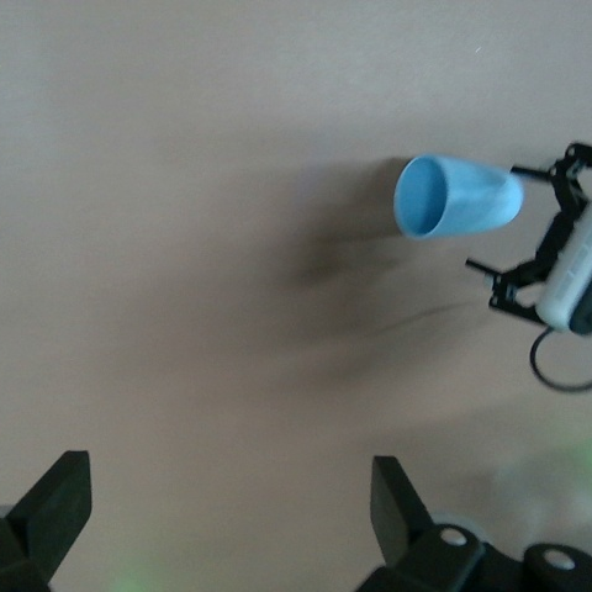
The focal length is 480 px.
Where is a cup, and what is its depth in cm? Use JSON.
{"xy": [448, 196], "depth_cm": 41.0}
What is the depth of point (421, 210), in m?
0.452
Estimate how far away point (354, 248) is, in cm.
50.2
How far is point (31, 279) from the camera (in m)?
0.427
